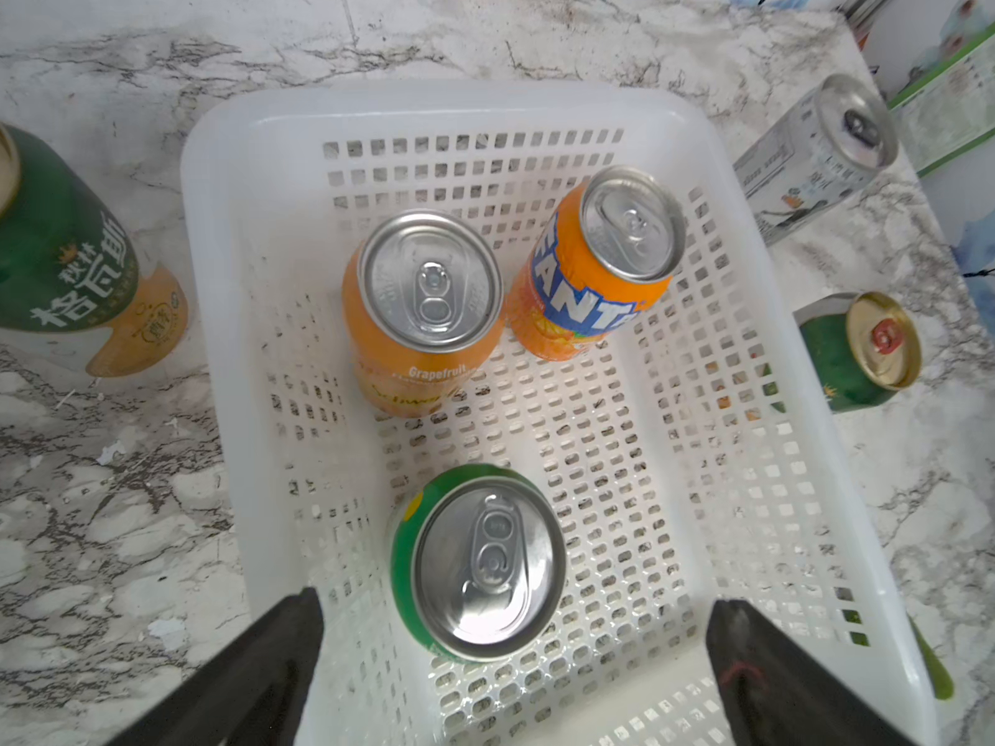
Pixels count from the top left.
To swap the places of the dark green can at <857, 330> and the bright green can at <476, 545>, which way in the image must the dark green can at <857, 330> move, left or right?
=> left
Would a robot be mistaken if it reported that the bright green can at <476, 545> appears left of the dark green can at <857, 330> in the camera image?
=> no
Looking at this photo directly, which side of the picture is the basket at <675, 441> on, left or right?
=> right
Suppose the picture is shown in a mirror. Does the basket at <675, 441> then appear on the right?
=> no
